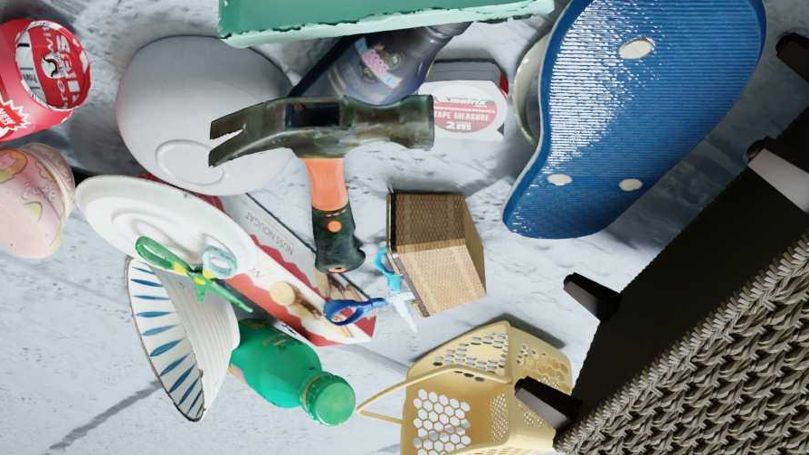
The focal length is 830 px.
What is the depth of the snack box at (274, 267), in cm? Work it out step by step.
Edge pixels: (190, 192), (369, 341)
Actual span ≈ 21.5 cm
Apparent span = sqrt((369 - 190)^2 + (341 - 192)^2) = 233 px
Distance from the camera = focal length * actual span / apparent span = 830 * 21.5 / 233 = 76.6 cm
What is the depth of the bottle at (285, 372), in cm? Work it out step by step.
Edge pixels: (238, 346), (354, 410)
Actual span ≈ 13.2 cm
Apparent span = sqrt((354 - 238)^2 + (410 - 346)^2) = 132 px
Distance from the camera = focal length * actual span / apparent span = 830 * 13.2 / 132 = 83.0 cm
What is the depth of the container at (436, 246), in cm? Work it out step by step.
Edge pixels: (431, 191), (431, 315)
Actual span ≈ 10.3 cm
Apparent span = 315 - 191 = 124 px
Distance from the camera = focal length * actual span / apparent span = 830 * 10.3 / 124 = 68.9 cm
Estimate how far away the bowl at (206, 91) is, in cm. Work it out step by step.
Edge pixels: (116, 91), (289, 91)
Actual span ≈ 12.4 cm
Apparent span = 289 - 116 = 173 px
Distance from the camera = focal length * actual span / apparent span = 830 * 12.4 / 173 = 59.5 cm
